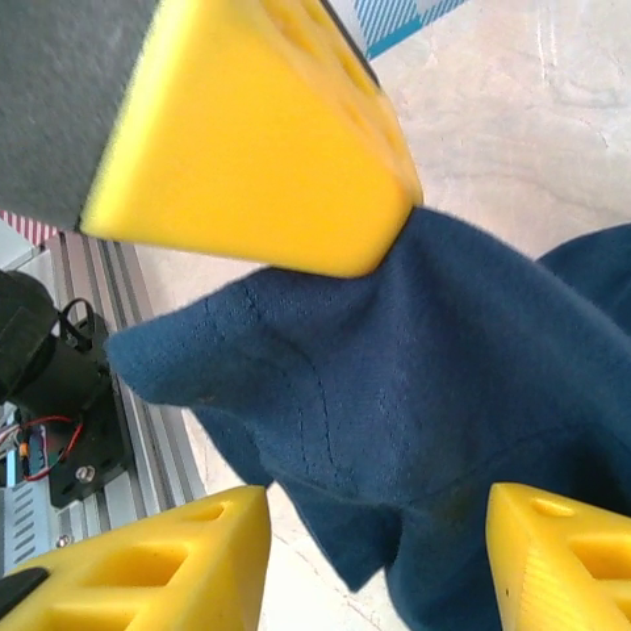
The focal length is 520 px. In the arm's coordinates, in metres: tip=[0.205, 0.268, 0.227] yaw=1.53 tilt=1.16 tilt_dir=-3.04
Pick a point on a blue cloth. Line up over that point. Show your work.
Blue cloth: pixel (396, 447)
Spot straight below the gripper: (376, 512)
Error right in the image ≈ 0.009 m
Error up in the image ≈ 0.004 m
Image right, in the arm's axes = (cos(yaw), sin(yaw)) = (cos(1.53), sin(1.53)) = (0.041, 0.999)
Image up, in the arm's axes = (-sin(yaw), cos(yaw)) = (-0.999, 0.041)
Move = error right * image right + error up * image up = 0.009 * (0.041, 0.999) + 0.004 * (-0.999, 0.041) = (-0.004, 0.009) m
Target = tip + move = (0.205, 0.268) + (-0.004, 0.009) = (0.201, 0.277) m
Distance to move = sqrt((-0.004)^2 + 0.009^2) = 0.010 m
Lined up to begin with (within 0.02 m)? 0.010 < 0.02, so yes
